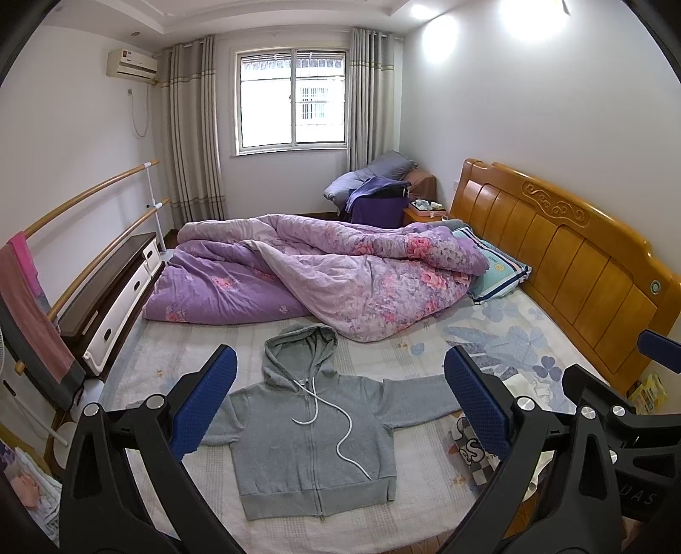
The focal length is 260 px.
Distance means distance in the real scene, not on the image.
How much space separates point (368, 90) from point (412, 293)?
287.7cm

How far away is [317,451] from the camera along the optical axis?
0.620 metres

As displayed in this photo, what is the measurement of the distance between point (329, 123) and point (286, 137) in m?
0.604

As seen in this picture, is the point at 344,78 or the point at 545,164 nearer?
the point at 545,164

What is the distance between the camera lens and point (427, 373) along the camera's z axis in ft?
2.883

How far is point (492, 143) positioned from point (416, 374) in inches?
65.52

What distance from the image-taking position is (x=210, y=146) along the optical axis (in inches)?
109.02

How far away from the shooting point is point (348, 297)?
1.061 m

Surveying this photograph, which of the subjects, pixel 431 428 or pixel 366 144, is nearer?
pixel 431 428

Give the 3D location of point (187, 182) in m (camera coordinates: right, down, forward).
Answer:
(-2.128, -1.210, 2.936)

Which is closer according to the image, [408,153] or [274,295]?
[274,295]

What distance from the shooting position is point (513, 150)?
1.325 metres

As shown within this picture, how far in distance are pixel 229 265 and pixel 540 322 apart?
163.2cm

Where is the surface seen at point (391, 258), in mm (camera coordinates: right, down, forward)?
(229, -66, 1244)

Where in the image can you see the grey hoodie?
(311, 439)

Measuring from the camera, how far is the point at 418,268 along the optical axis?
1.172 metres

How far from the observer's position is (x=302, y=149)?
3.135 metres

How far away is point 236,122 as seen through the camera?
2786 mm

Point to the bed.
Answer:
[426,503]
